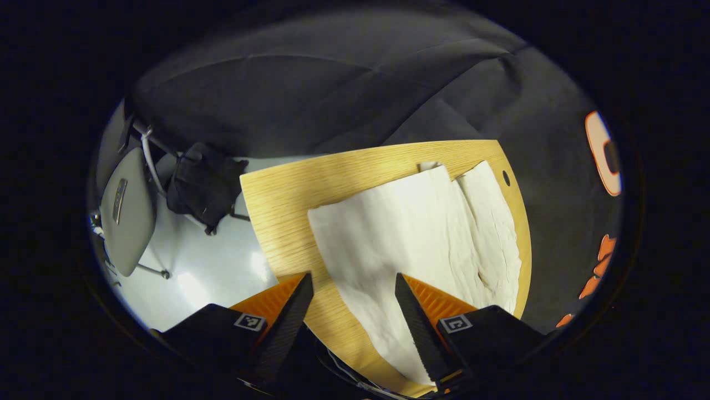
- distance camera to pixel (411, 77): 39 cm.
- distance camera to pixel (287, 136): 65 cm.
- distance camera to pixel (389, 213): 19 cm.
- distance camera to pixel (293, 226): 15 cm.
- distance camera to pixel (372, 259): 17 cm.
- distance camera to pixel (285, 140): 68 cm.
